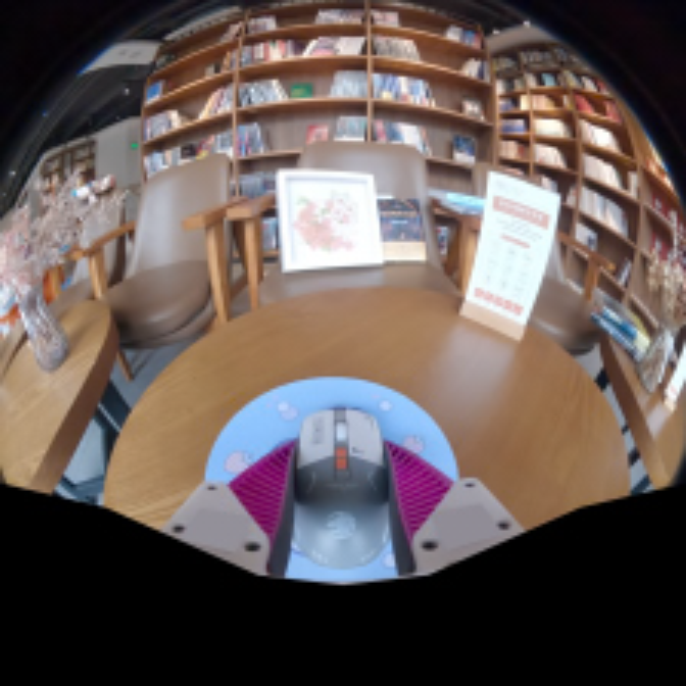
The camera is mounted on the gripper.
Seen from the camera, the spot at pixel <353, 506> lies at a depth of 12.4 cm.
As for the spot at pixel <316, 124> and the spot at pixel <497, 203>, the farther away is the spot at pixel <316, 124>.
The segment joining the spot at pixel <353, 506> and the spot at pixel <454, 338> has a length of 26.5 cm.
